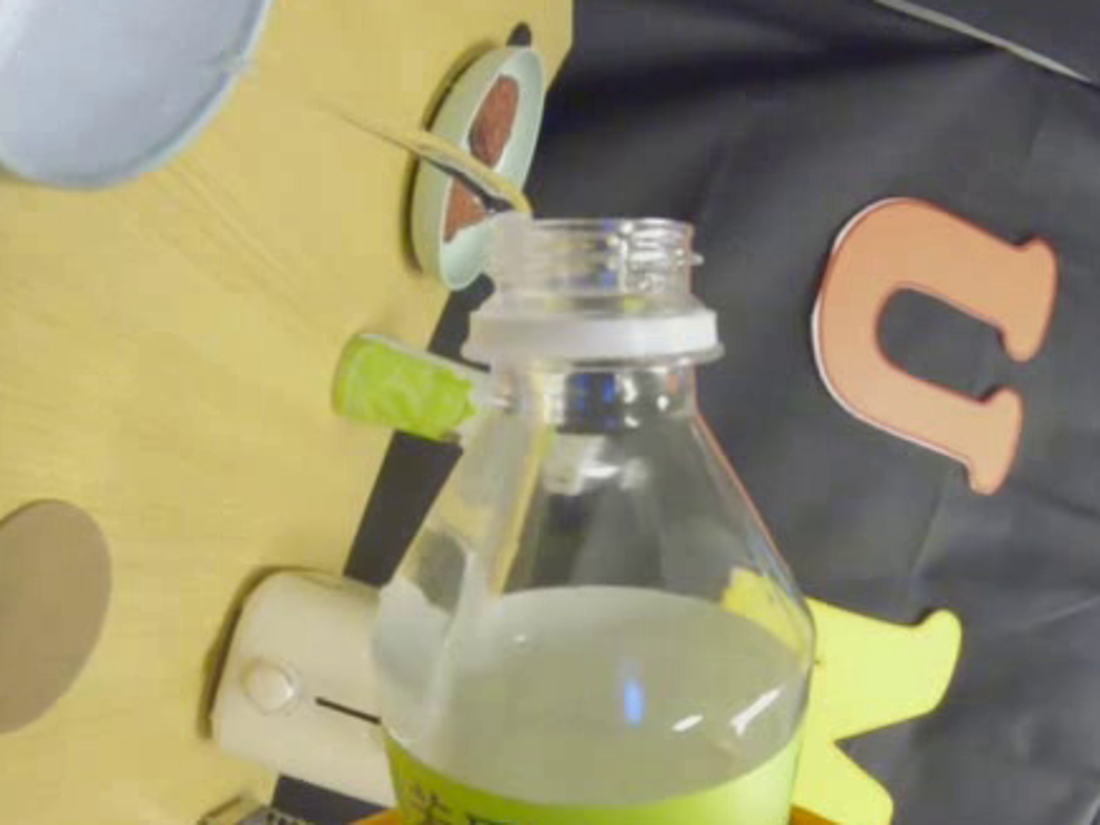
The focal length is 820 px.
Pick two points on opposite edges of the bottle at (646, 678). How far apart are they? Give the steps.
True span ≈ 5.7 cm
Edge pixels: (375, 665), (805, 687)
Span in pixels = sqrt((805 - 375)^2 + (687 - 665)^2) = 431 px
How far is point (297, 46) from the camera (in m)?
0.338
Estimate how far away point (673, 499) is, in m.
0.102
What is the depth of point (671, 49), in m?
0.744
